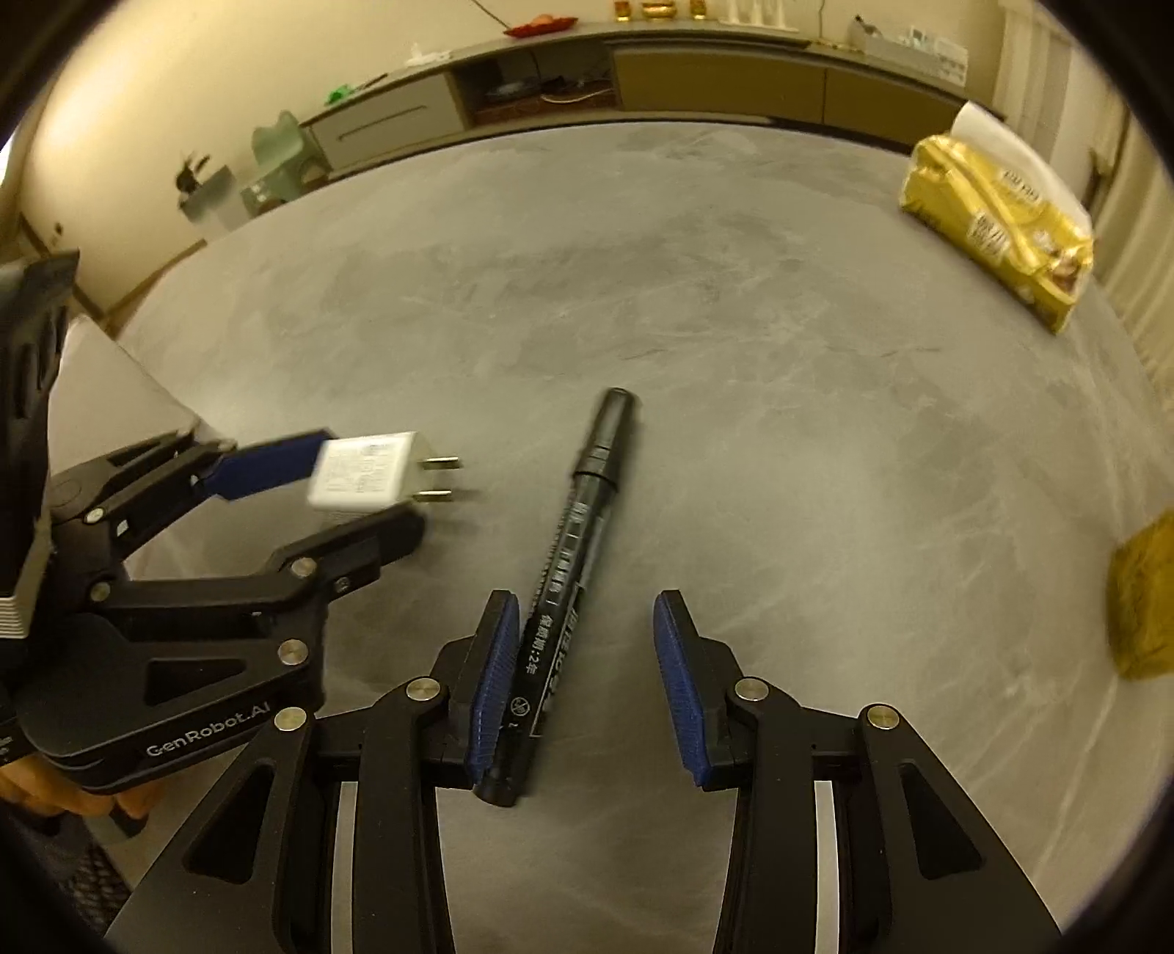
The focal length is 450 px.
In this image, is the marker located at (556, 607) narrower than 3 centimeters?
yes

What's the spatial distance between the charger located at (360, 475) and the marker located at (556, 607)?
~8.3 centimeters

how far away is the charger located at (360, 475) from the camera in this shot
~14.6 centimeters

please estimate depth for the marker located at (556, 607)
~12.7 centimeters

